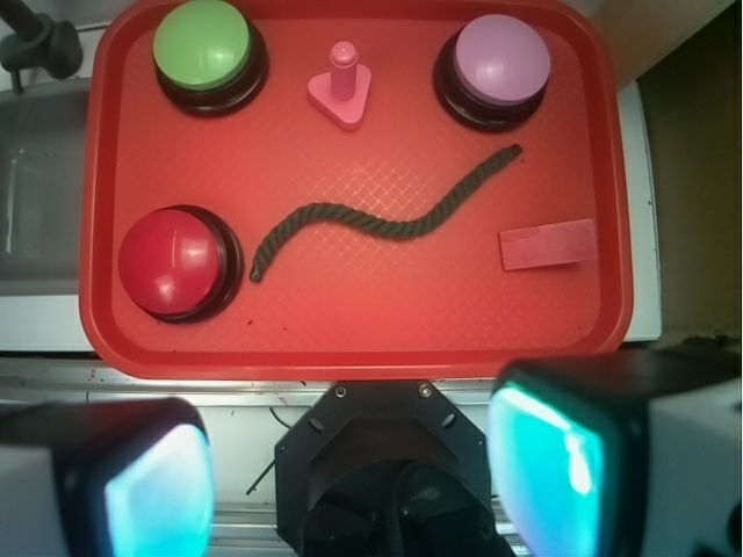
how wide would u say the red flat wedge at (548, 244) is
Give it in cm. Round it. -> 3 cm
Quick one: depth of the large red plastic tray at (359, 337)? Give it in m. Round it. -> 0.28 m
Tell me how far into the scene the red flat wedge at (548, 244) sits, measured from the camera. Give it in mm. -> 281 mm
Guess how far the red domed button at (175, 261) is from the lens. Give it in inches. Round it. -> 10 in
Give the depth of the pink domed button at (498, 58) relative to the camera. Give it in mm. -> 264 mm
